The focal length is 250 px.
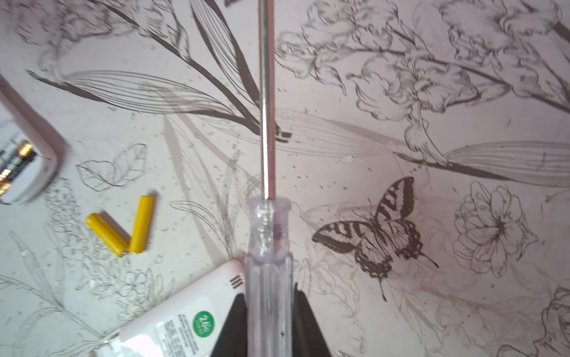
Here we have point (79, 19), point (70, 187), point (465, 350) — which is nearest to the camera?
point (465, 350)

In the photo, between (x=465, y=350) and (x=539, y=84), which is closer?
(x=465, y=350)

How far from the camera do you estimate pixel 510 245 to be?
0.198 metres

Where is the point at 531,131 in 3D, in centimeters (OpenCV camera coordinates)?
(19.6, -3.6, 21.2)

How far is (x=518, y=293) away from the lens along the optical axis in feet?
0.633

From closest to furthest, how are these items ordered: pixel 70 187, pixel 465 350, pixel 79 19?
1. pixel 465 350
2. pixel 70 187
3. pixel 79 19

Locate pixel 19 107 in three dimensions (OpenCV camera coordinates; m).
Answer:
(-0.262, -0.066, 0.223)

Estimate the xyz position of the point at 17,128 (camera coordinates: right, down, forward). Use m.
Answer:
(-0.236, -0.041, 0.200)

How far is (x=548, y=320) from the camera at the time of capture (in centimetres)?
19.0

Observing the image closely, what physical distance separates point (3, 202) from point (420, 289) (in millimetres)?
342

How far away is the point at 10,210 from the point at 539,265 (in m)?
0.433

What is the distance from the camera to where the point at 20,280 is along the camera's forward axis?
0.196 meters

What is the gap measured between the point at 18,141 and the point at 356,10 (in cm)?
32.5

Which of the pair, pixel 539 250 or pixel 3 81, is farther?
pixel 3 81

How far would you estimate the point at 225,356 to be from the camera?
6.3cm

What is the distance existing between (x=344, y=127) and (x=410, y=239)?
9.7cm

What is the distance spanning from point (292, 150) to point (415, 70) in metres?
0.127

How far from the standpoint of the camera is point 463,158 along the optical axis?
8.23 inches

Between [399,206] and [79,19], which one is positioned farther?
[79,19]

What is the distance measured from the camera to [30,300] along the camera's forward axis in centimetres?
19.4

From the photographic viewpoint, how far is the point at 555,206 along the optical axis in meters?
0.203

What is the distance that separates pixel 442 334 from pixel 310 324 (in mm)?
168

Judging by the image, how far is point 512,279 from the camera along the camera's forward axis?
194mm
